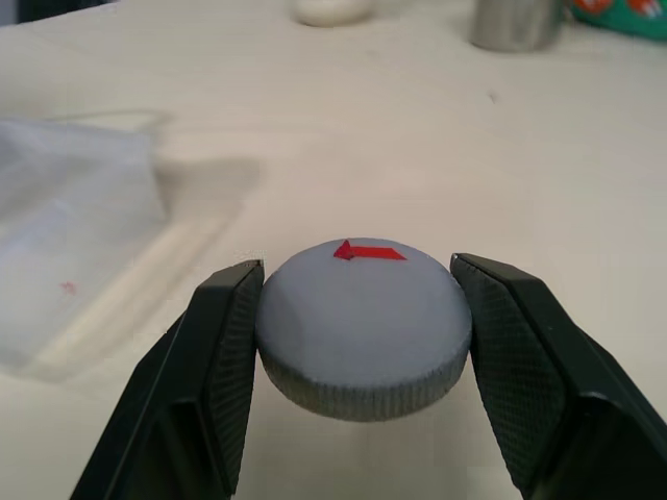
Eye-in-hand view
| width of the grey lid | 44 mm |
